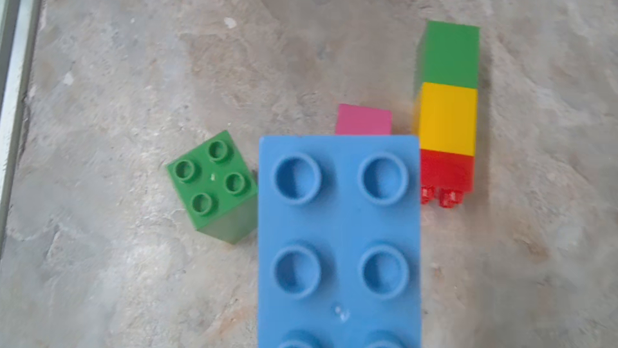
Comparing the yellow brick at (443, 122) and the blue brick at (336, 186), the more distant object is the yellow brick.
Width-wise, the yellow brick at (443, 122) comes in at 3.6cm.
